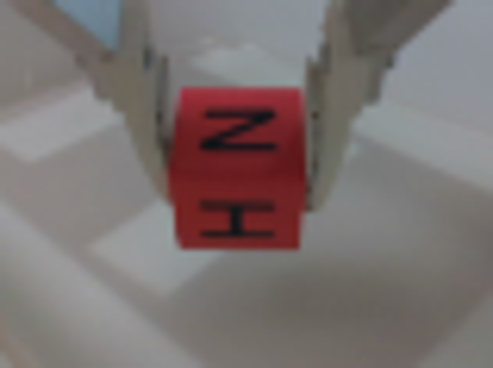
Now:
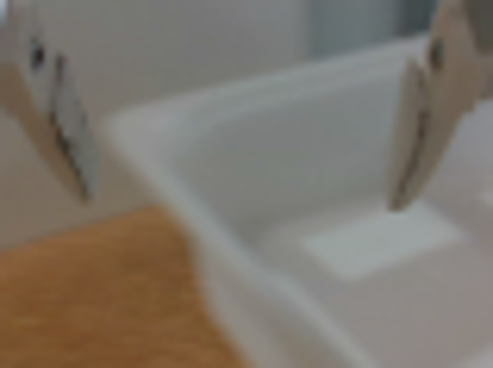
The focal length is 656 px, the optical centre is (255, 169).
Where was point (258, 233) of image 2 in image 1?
out of view
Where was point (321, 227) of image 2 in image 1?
[16, 116]
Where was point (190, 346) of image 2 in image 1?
out of view
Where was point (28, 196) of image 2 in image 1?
out of view
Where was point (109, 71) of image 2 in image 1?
out of view
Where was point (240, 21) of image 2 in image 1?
out of view
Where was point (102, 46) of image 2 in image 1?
out of view
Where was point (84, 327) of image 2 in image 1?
out of view
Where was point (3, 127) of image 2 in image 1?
out of view
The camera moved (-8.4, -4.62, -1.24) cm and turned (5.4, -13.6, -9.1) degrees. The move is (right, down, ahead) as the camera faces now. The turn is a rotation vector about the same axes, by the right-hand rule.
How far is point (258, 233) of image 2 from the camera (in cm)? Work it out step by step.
In image 1: out of view, so can't triangulate
Depth ≈ 42.1 cm
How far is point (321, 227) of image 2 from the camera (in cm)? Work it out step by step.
In image 1: (16, 116)
Lens distortion: small
Corrected for the turn = (16, 116) rotated by (-5.4, 13.6, 9.1) degrees = (187, 156)
Disparity in x = 187 - 321 = -134 px
Pixels from centre = 187 - 255 = -68 px
Depth = (focal length * move right - pixels from centre * move ahead) / disparity = (656 * (-8.4) - (-68) * (-1.24)) / (-134) = (-5510.4 - 84.32) / (-134) = -5594.72 / (-134) = 41.8 cm
